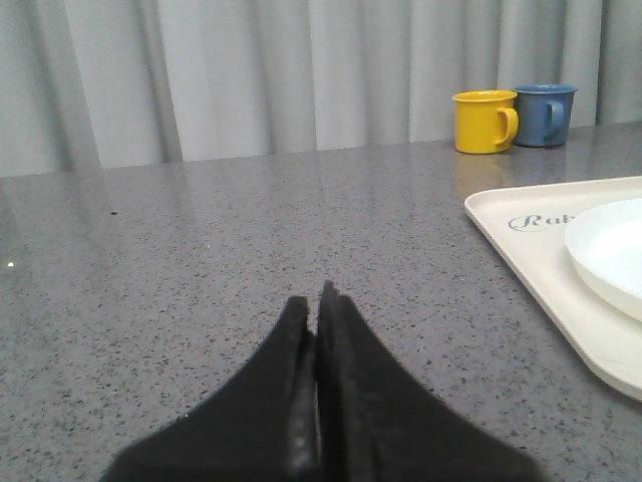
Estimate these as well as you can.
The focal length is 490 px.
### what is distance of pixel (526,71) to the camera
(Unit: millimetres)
Roughly 673mm.

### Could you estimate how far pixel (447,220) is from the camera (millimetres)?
Roughly 426mm.

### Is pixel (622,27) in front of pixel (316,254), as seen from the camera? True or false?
False.

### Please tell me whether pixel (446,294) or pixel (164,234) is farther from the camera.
Pixel (164,234).

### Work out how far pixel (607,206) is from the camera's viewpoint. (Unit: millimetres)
Roughly 365mm.

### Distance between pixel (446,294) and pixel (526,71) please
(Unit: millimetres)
Roughly 481mm.

